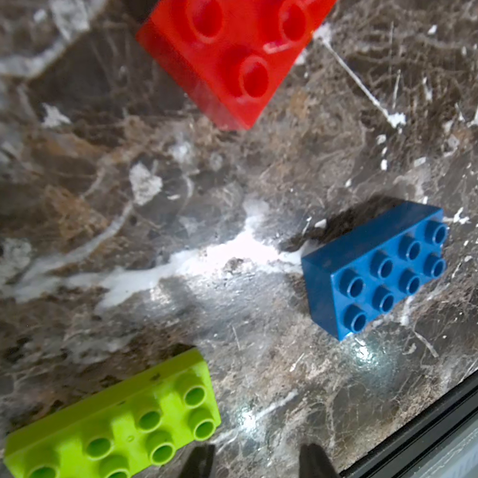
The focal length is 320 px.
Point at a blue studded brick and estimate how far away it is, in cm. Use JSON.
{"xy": [374, 273], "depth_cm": 13.0}
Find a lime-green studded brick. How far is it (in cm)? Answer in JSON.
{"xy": [113, 439], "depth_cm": 10.4}
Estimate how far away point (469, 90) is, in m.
0.153
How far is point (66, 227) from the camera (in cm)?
9.0
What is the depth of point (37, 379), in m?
0.100
